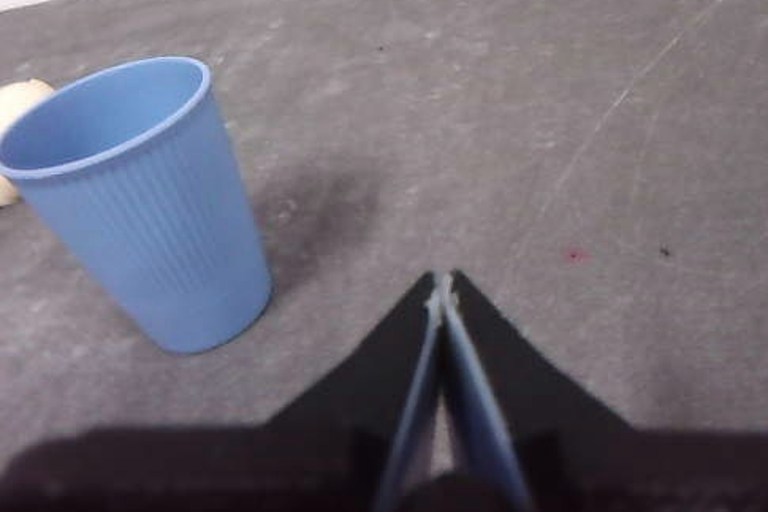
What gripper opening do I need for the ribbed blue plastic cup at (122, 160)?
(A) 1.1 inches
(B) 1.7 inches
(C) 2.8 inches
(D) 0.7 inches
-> (C) 2.8 inches
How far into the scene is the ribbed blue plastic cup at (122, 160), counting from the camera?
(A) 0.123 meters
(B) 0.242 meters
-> (B) 0.242 meters
